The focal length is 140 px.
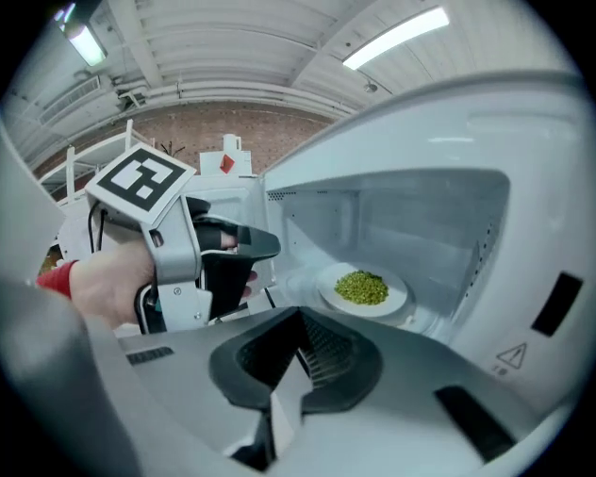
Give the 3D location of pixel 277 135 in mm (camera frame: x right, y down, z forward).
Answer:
(-296, -1494, 1759)

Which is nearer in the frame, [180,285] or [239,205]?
[180,285]

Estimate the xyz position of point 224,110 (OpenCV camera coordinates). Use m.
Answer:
(-0.997, -1.726, 1.380)

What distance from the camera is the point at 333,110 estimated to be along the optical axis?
1728 mm

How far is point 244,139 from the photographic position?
1.608m

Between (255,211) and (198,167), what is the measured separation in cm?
194.3

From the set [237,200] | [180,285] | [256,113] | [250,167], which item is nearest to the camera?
[180,285]

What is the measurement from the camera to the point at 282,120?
5.635 ft

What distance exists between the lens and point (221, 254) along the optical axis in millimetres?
109

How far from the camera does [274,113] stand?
64.93 inches

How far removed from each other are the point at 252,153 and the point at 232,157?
2.177ft

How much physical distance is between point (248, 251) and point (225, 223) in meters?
0.034

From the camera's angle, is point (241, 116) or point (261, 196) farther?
point (241, 116)

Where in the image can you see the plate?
(364, 288)

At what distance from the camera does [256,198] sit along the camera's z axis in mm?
221

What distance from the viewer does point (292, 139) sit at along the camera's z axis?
185.6cm

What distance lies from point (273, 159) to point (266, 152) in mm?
150

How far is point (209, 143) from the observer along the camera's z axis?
1451mm
